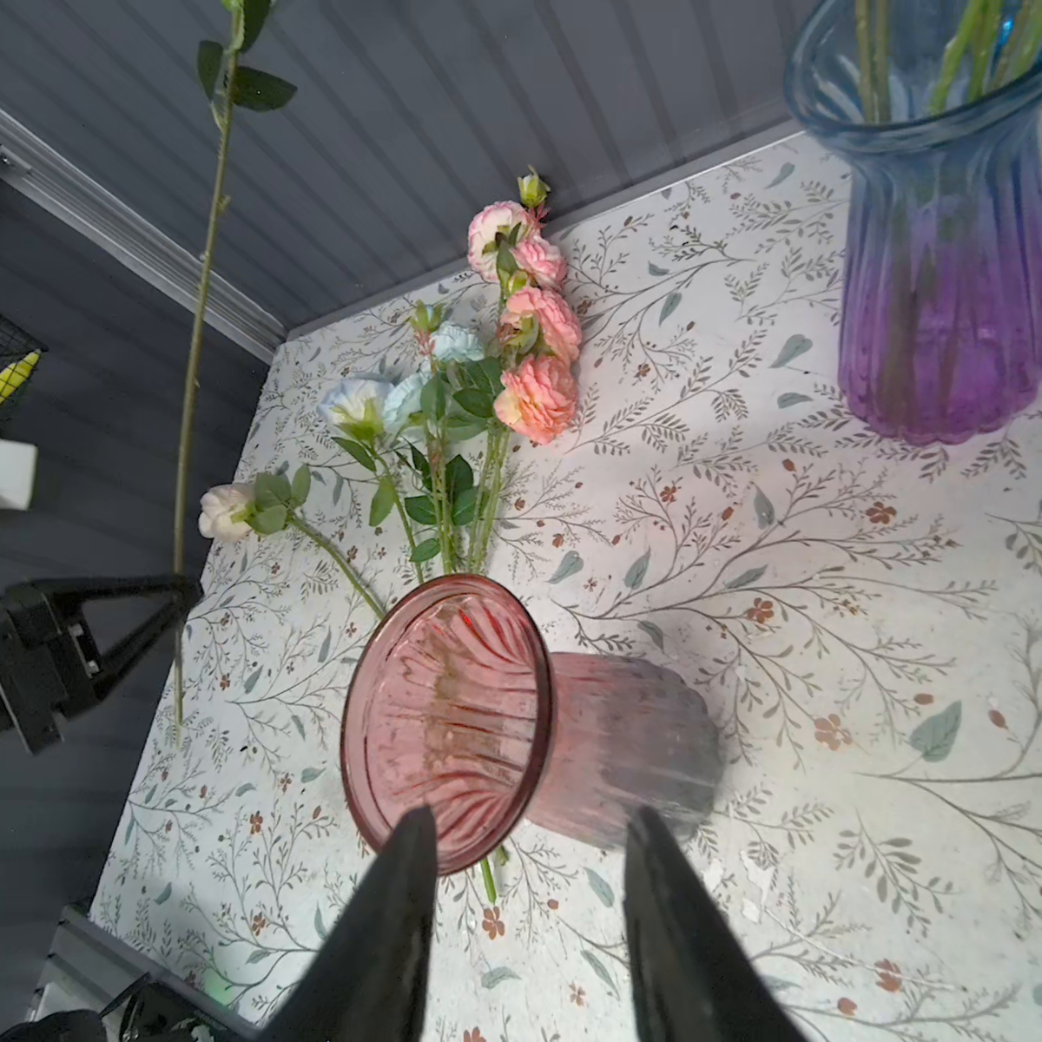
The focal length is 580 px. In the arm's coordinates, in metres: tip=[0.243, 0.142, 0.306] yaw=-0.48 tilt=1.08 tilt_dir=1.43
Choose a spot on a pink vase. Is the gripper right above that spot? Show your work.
Pink vase: pixel (488, 728)
Spot straight below the gripper: (817, 854)
Error right in the image: about -0.102 m
Error up in the image: about 0.046 m
Image right, in the arm's axes = (cos(yaw), sin(yaw)) = (cos(-0.48), sin(-0.48)) = (0.887, -0.462)
Image up, in the arm's axes = (-sin(yaw), cos(yaw)) = (0.462, 0.887)
Move = error right * image right + error up * image up = -0.102 * (0.887, -0.462) + 0.046 * (0.462, 0.887) = (-0.069, 0.088) m
Target = tip + move = (0.243, 0.142) + (-0.069, 0.088) = (0.174, 0.230) m
Length of the move = sqrt((-0.069)^2 + 0.088^2) = 0.112 m
Lined up (within 0.02 m)? 0.112 >= 0.02, so no
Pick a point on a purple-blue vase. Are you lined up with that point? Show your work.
Purple-blue vase: pixel (946, 327)
Spot straight below the gripper: (817, 854)
Error right in the image: about 0.122 m
Error up in the image: about 0.206 m
Image right, in the arm's axes = (cos(yaw), sin(yaw)) = (cos(-0.48), sin(-0.48)) = (0.887, -0.462)
Image up, in the arm's axes = (-sin(yaw), cos(yaw)) = (0.462, 0.887)
Move = error right * image right + error up * image up = 0.122 * (0.887, -0.462) + 0.206 * (0.462, 0.887) = (0.203, 0.126) m
Target = tip + move = (0.243, 0.142) + (0.203, 0.126) = (0.446, 0.268) m
Length of the move = sqrt(0.203^2 + 0.126^2) = 0.239 m
Lined up (within 0.02 m)? 0.239 >= 0.02, so no
